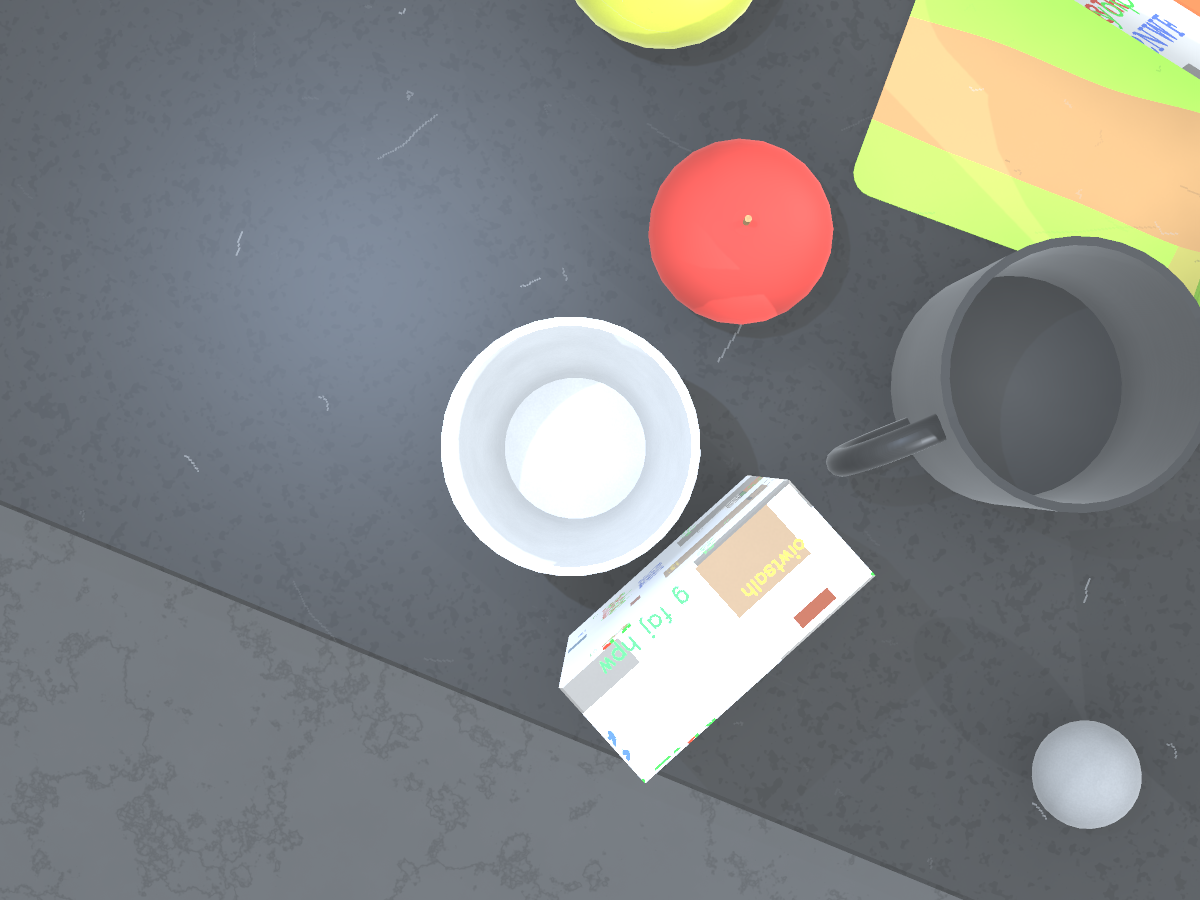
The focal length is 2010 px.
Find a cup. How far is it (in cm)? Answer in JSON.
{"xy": [570, 446], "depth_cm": 76.4}
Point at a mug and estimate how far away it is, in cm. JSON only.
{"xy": [1047, 381], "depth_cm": 76.4}
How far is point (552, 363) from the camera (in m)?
0.726
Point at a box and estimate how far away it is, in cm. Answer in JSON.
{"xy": [708, 620], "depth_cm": 59.3}
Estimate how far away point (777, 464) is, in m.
0.768
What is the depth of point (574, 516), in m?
0.764
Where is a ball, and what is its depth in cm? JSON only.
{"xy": [1086, 774], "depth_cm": 72.8}
